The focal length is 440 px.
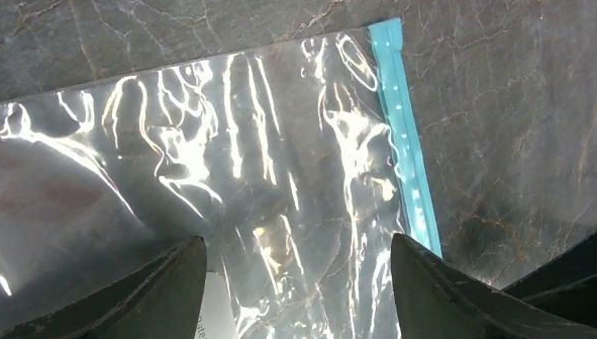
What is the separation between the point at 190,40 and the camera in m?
0.14

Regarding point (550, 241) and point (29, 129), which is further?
point (550, 241)

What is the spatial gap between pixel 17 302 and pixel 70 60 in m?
0.07

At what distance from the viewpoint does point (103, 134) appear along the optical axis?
13.1 centimetres

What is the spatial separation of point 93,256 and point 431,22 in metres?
0.18

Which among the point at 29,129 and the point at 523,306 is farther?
the point at 29,129

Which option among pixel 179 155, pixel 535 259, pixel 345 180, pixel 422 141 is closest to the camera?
pixel 179 155

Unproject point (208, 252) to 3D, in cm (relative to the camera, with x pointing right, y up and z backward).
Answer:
(-3.2, -3.0, -15.5)

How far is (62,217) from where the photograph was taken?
12.5cm

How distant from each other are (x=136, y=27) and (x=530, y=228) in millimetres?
288

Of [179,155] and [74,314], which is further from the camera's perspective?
[179,155]

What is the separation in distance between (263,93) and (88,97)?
0.197 feet

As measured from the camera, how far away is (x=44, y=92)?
12.1 cm

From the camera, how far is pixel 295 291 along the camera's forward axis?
18.1 cm

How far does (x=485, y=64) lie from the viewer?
0.25 m

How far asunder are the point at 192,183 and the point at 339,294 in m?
0.09

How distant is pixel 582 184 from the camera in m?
0.36

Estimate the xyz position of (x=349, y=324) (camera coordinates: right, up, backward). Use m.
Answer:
(0.024, -0.073, -0.202)

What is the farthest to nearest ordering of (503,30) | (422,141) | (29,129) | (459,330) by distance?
(503,30) → (422,141) → (29,129) → (459,330)

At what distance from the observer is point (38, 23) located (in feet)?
0.39

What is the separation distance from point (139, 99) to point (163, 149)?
0.02 meters

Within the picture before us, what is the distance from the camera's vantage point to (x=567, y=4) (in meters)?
0.30

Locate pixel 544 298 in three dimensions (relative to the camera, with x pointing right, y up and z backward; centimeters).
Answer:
(11.6, -6.0, -20.1)
